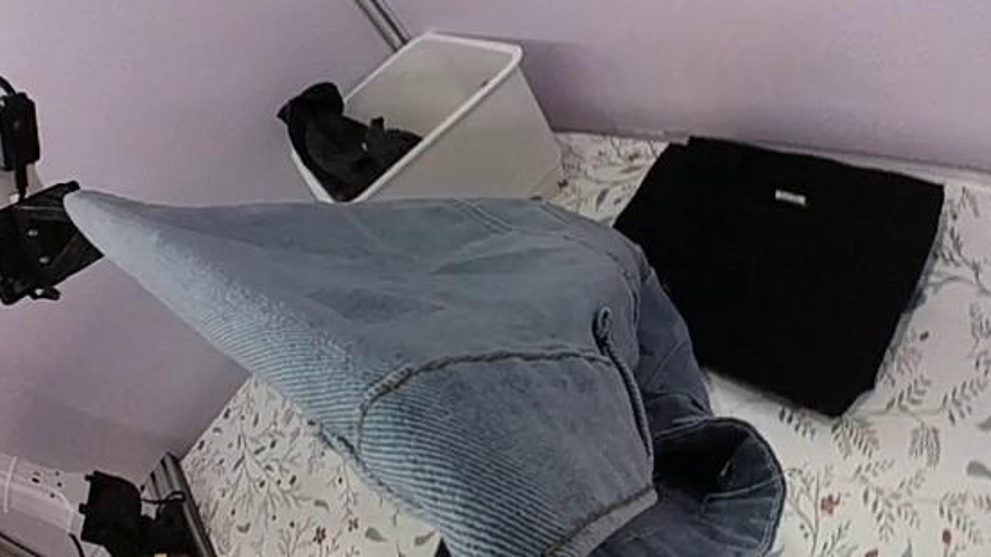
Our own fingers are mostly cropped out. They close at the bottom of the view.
- How much lateral travel brings the tool tip in line with the black cloth at [789, 257] in centimetres?
- right 25 centimeters
- How far ahead of your fingertips is the black cloth at [789, 257], counting only the way the gripper faces in centimetres?
- 35 centimeters
